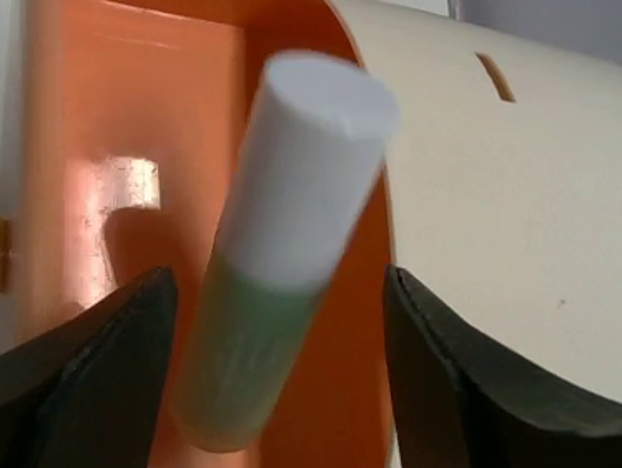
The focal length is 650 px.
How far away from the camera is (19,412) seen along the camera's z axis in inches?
2.82

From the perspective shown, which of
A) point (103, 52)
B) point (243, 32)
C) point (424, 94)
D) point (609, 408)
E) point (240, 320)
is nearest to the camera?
point (609, 408)

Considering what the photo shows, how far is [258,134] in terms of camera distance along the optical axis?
0.428 ft

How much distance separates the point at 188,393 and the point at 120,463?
0.07m

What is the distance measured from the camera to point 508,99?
0.690 ft

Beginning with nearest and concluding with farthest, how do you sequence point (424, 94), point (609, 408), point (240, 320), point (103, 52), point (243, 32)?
point (609, 408) → point (240, 320) → point (424, 94) → point (103, 52) → point (243, 32)

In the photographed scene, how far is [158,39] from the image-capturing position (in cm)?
22.4

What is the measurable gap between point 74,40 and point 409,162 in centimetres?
11.8

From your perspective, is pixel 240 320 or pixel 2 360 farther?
pixel 240 320

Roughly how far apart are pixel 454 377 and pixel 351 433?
0.355ft

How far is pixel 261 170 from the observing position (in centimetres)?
13.2

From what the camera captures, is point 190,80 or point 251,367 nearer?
point 251,367

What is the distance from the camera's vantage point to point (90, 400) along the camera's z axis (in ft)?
0.31

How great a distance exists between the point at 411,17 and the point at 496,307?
105 millimetres

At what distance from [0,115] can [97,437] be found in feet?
1.04

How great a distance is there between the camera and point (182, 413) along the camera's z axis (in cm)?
18.0

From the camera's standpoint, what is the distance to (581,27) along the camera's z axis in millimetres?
473

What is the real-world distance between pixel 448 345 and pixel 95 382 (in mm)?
53

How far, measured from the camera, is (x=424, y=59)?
0.20 meters

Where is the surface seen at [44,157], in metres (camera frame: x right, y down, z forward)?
(-0.063, -0.018, 0.152)

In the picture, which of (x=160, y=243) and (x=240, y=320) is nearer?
(x=240, y=320)

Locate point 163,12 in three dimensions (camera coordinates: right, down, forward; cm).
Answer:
(-5.2, -7.8, 22.6)

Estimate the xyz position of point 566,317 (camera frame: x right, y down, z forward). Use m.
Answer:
(0.076, 0.025, 0.196)
